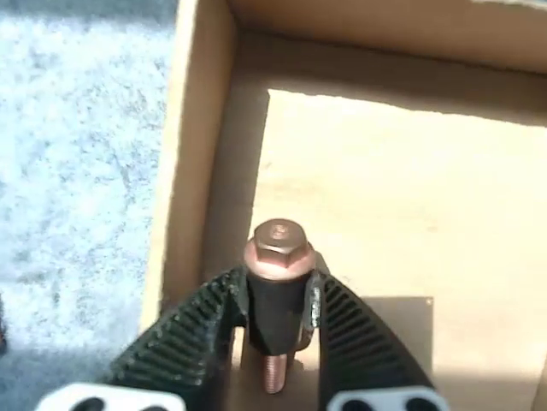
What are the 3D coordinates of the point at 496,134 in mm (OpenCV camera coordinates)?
(82, -28, 148)

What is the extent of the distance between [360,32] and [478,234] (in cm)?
8.8

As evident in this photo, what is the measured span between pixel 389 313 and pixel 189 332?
0.293ft

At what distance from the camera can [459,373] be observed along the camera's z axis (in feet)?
0.512

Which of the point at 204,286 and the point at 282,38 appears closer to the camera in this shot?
the point at 204,286

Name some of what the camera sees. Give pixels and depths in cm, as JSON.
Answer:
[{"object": "cardboard box", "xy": [204, 129], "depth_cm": 12.1}, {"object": "sleeved bolt", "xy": [275, 250], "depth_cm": 10.8}]

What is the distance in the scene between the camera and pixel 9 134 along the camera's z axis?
147 mm

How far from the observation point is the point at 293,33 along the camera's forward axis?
139 millimetres

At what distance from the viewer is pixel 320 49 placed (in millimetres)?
145

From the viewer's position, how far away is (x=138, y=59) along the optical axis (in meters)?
0.146

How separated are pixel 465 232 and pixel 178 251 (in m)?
0.109

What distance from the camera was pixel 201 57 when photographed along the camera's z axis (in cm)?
10.4

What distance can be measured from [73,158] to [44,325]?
67 mm

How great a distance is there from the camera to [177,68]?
9.4 centimetres

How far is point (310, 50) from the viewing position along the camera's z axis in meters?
0.145

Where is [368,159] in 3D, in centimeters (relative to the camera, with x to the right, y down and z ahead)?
(3.3, -1.8, 14.9)

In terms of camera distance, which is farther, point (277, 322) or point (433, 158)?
point (433, 158)
